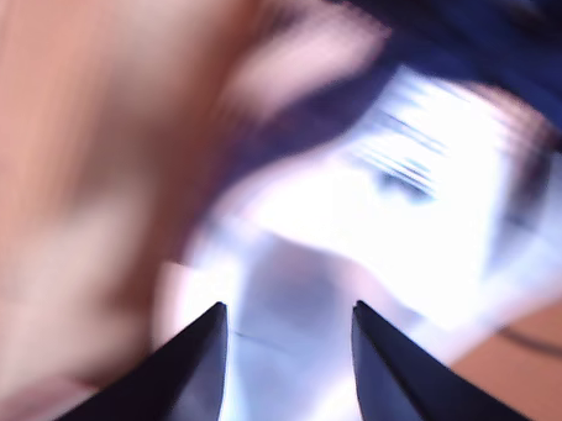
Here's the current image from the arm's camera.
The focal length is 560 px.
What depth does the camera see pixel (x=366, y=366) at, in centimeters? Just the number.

11.4

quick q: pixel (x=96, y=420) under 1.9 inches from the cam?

No.

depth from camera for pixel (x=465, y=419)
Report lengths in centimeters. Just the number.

8.2

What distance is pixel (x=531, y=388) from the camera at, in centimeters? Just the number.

21.3

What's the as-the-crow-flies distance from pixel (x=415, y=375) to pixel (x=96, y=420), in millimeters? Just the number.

51

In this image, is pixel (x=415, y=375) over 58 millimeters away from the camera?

Yes.

